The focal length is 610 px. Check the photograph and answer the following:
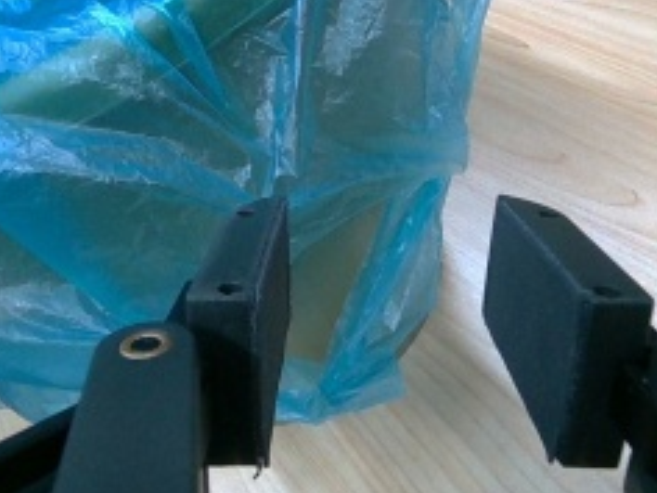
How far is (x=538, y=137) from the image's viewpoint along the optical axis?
0.314 metres

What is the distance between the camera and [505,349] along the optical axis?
0.336 feet

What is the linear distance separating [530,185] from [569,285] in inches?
9.26

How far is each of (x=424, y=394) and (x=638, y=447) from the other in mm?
186

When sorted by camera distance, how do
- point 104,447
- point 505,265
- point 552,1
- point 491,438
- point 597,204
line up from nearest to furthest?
point 104,447
point 505,265
point 491,438
point 597,204
point 552,1

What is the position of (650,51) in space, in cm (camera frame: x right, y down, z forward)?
(17.7, -10.7, 32.6)

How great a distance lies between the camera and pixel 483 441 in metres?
0.236

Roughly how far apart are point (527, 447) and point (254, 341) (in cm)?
18.8

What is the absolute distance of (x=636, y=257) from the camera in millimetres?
260

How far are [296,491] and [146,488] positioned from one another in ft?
0.691

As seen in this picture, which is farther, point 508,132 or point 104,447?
point 508,132

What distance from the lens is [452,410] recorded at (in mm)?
247

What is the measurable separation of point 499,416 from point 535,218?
0.164 meters

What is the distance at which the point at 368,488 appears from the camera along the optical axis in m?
0.239

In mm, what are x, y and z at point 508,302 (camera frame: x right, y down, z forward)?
(30, 9, 101)

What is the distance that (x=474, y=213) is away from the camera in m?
0.299

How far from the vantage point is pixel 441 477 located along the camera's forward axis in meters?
0.233

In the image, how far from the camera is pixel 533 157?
1.012ft

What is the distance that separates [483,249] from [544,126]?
3.27 inches

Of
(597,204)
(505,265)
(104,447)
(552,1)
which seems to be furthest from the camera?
(552,1)

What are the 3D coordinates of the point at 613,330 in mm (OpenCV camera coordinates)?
(35, 10, 74)

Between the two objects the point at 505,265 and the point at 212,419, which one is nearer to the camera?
the point at 212,419

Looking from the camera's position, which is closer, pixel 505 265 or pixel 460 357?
pixel 505 265
